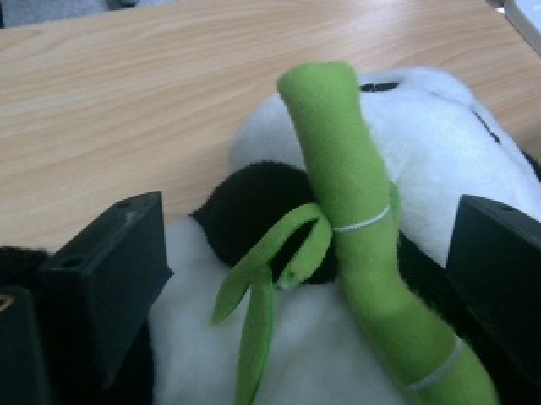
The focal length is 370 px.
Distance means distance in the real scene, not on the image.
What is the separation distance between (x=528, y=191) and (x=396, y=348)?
0.064m

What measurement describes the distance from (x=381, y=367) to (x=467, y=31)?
1.179 feet

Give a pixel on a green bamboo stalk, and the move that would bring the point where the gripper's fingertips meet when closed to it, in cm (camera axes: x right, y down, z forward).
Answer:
(347, 210), offset (0.7, -0.6, -2.8)

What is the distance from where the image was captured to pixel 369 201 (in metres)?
0.086

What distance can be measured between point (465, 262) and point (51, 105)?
259 millimetres

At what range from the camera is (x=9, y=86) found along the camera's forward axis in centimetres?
24.7

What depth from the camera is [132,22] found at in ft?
0.959

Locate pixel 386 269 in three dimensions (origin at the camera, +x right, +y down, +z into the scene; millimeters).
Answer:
(29, 17, 91)

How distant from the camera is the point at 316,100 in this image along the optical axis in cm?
8.5

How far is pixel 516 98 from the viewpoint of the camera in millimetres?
301

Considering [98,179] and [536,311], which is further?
[98,179]

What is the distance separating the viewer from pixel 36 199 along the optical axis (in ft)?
0.685

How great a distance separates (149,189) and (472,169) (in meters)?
0.173

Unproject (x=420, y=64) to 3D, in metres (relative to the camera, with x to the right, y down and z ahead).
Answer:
(0.127, -0.117, 0.309)

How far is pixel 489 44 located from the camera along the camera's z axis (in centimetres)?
33.5

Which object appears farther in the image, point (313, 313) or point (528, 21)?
point (528, 21)

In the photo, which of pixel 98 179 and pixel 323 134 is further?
pixel 98 179

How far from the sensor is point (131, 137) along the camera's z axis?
23.7 centimetres
